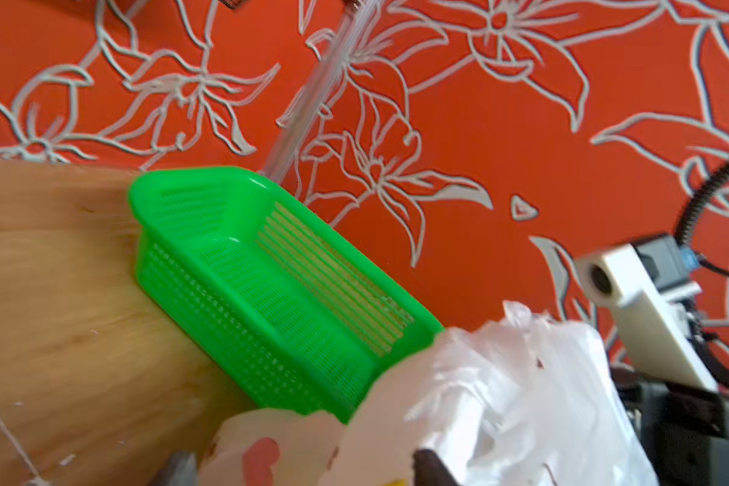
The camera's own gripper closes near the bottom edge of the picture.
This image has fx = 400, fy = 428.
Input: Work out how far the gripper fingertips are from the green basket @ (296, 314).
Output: 45 centimeters
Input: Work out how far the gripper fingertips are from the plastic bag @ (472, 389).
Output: 9 centimeters
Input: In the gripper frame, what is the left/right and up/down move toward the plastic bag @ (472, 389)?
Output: right by 7 centimeters, then down by 3 centimeters
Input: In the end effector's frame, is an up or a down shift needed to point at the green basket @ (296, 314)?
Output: down
